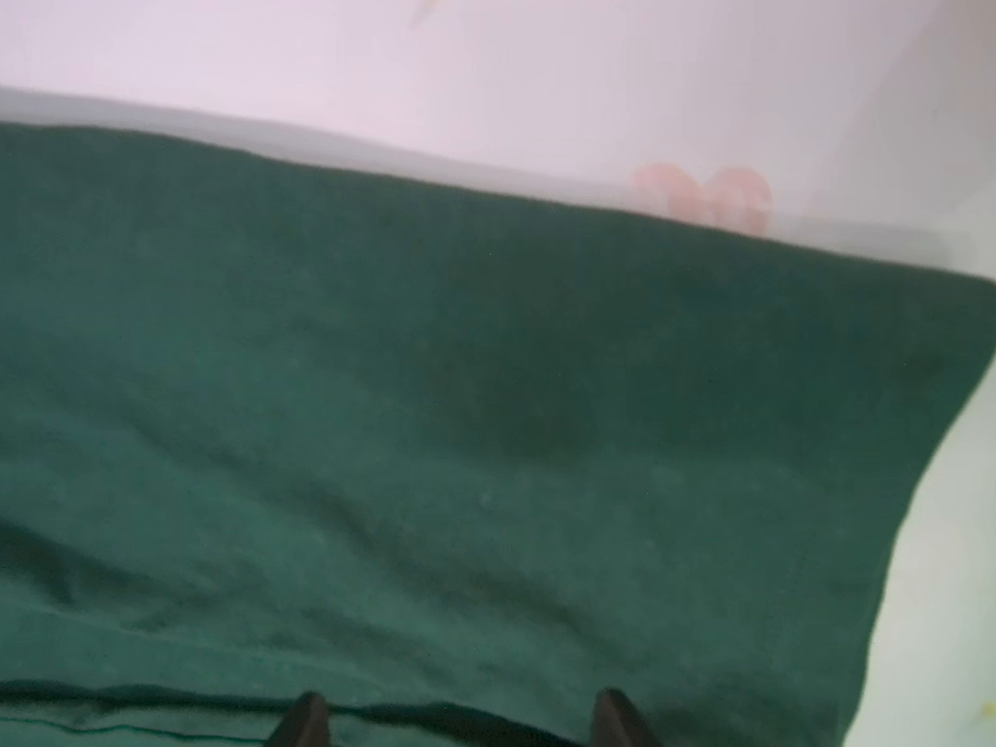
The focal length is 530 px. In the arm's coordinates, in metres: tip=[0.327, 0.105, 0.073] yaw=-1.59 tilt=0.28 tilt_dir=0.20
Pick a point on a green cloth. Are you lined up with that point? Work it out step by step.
Green cloth: at (181, 432)
Going straight down, the gripper lands at: (476, 548)
Error right in the picture ≈ -0.086 m
Error up in the picture ≈ 0.031 m
Picture right, in the arm's axes = (cos(yaw), sin(yaw)) = (cos(-1.59), sin(-1.59)) = (-0.019, -1.000)
Picture up, in the arm's axes = (-sin(yaw), cos(yaw)) = (1.000, -0.019)
Move = error right × picture right + error up × picture up = -0.086 × (-0.019, -1.000) + 0.031 × (1.000, -0.019) = (0.033, 0.085) m
Goal = tip + move = (0.327, 0.105) + (0.033, 0.085) = (0.360, 0.190) m
Distance to move = √(0.033² + 0.085²) = 0.091 m
Lined up (within 0.02 m)? 0.091 ≥ 0.02, so no
